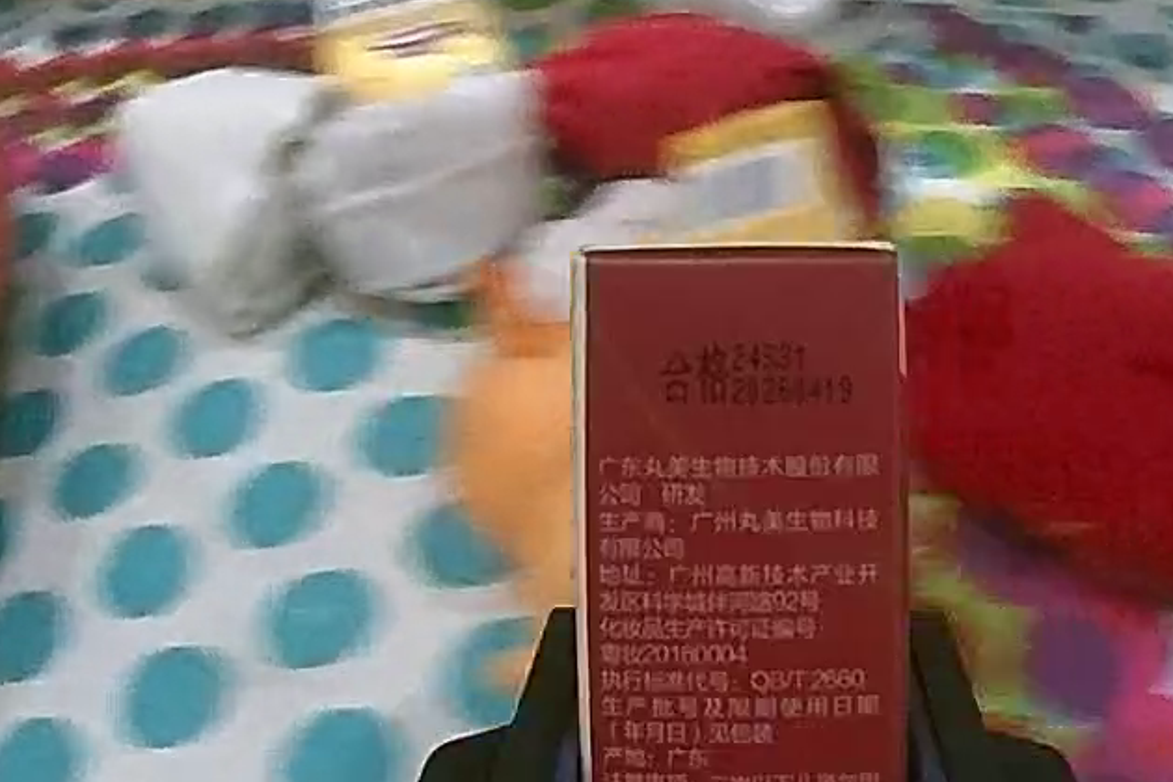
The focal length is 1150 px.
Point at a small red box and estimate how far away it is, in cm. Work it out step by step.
Location: (732, 378)
Endpoints: (582, 593), (906, 587)
Size in the image = sqrt((906 - 582)^2 + (593 - 587)^2) = 324 px
True size: about 2.8 cm
Distance from the camera = focal length * true size / size in the image = 1150 * 2.8 / 324 = 9.9 cm
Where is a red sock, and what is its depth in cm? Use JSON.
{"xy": [1084, 395], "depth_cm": 20.4}
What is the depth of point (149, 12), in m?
0.41
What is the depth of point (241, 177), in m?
0.26
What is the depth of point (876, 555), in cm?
9.7
